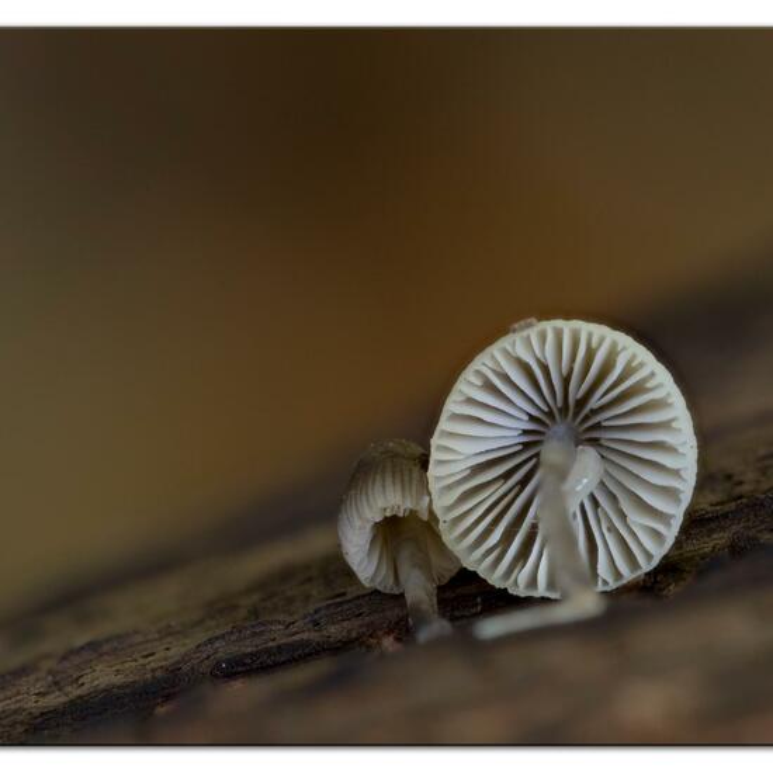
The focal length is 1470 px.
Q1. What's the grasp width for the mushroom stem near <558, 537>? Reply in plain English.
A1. Around 0.2 cm across.

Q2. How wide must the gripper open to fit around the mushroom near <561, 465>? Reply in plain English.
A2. roughly 1.7 cm

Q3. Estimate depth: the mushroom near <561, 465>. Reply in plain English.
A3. About 9.1 cm from the camera.

